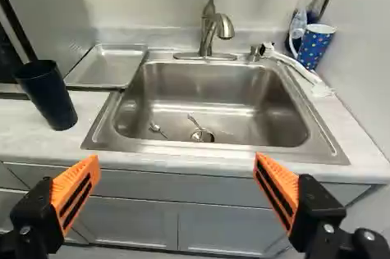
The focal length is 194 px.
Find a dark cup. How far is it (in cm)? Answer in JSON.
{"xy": [49, 96], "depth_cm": 41.5}
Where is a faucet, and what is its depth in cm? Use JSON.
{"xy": [209, 33], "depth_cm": 64.8}
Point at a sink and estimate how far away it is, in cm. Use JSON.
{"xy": [250, 103], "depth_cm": 77.7}
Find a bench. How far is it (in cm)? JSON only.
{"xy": [11, 134], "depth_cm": 48.5}
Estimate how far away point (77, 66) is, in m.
0.672
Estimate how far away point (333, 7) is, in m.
0.614
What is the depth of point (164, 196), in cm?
51.6
